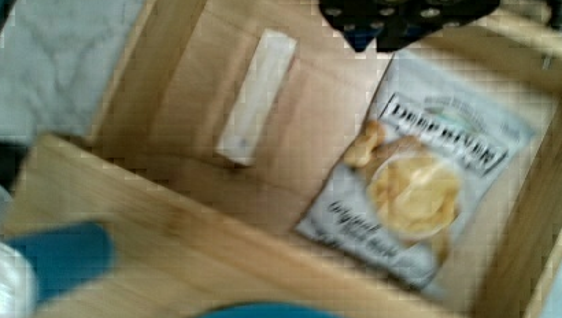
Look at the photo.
Checking: how far is the spot at <306, 243> from my camera right now? Round it. Answer: 38 cm
What's the z-distance of the spot at <365, 214> from the camera? Round it. Answer: 34 cm
please estimate depth for the spot at <317, 182>
Round it. Answer: 38 cm
How far is the spot at <454, 188> from me, looking through this camera? Round it. Answer: 33 cm
Is the spot at <88, 50> or the spot at <169, 230> the nearer one? Answer: the spot at <169, 230>
Let me know the depth of the spot at <259, 273>. Round it. Answer: 29 cm
